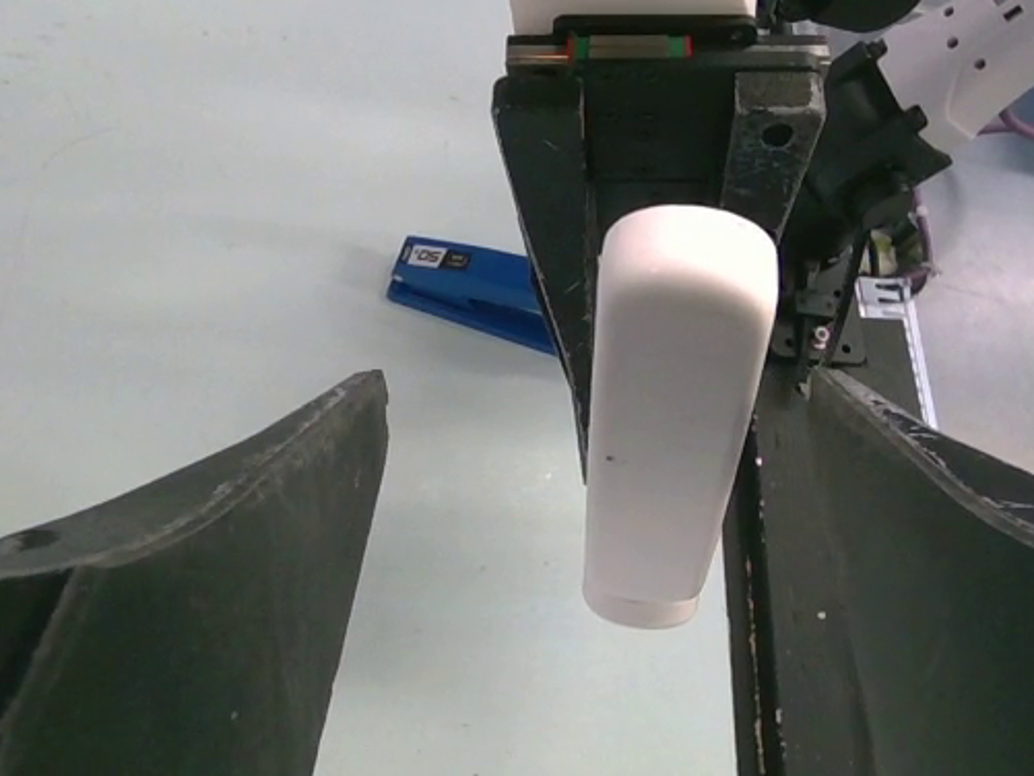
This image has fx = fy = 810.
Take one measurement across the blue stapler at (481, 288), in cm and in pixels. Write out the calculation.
Actual span ≈ 4.9 cm
Opposite edges: (468, 327), (494, 251)
Span in the image = sqrt((494 - 468)^2 + (327 - 251)^2) = 80 px
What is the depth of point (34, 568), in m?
0.060
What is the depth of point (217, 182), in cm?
48.1
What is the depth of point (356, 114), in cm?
52.8
